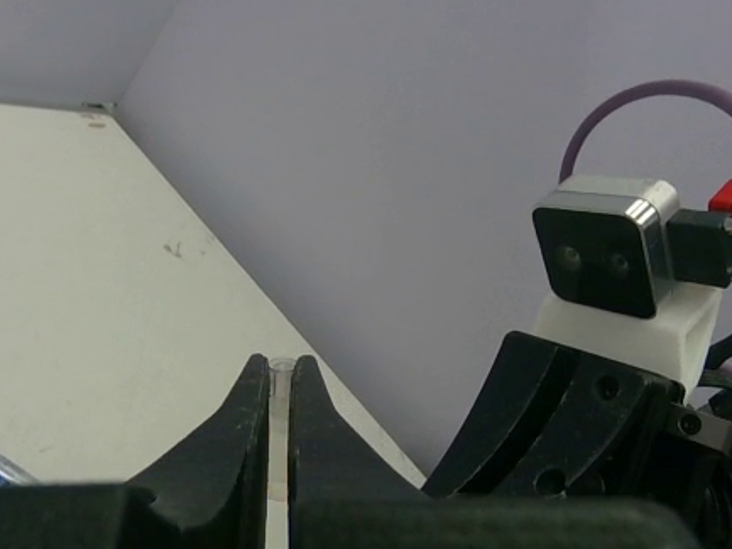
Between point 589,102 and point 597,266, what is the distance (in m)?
0.549

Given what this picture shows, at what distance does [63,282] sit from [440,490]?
0.520 metres

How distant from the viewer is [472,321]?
2.611 feet

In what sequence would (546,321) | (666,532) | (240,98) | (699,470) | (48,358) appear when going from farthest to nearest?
(240,98) > (48,358) > (546,321) > (699,470) > (666,532)

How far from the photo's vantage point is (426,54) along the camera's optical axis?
0.782 meters

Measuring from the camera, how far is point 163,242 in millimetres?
774

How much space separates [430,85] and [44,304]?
489mm

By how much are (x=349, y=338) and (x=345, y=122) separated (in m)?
0.276

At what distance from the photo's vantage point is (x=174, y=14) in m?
0.915

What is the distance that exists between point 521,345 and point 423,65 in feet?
2.035

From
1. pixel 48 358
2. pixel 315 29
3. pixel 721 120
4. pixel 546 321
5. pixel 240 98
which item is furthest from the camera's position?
pixel 240 98

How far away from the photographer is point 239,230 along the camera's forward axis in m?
0.910

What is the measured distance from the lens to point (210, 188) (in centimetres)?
92.3

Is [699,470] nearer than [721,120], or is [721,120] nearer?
[699,470]

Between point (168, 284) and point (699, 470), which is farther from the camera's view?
point (168, 284)

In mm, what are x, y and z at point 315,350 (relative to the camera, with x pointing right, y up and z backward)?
(-69, -103, -883)

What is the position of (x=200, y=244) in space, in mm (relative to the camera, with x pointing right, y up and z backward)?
(-212, 39, -828)

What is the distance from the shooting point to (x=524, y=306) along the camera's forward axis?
2.528ft

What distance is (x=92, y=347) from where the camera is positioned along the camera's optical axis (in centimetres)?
57.6

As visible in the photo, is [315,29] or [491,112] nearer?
[491,112]

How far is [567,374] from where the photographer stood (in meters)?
0.220

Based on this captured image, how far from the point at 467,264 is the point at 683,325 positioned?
0.575 meters

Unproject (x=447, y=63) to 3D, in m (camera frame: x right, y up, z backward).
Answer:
(0.092, 0.242, -0.774)
